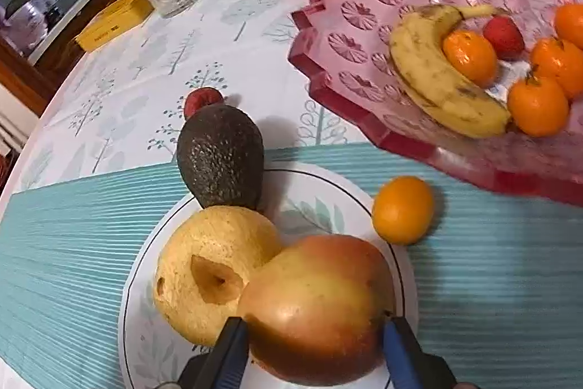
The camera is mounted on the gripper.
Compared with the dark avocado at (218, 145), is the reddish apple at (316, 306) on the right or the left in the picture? right
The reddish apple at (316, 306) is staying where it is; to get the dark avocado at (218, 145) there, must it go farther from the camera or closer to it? closer
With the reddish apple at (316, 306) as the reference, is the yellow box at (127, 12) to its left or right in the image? left
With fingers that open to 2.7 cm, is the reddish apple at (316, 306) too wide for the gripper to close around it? Yes.
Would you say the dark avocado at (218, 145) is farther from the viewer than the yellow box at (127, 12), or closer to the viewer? closer
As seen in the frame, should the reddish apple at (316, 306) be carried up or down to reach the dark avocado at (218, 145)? up
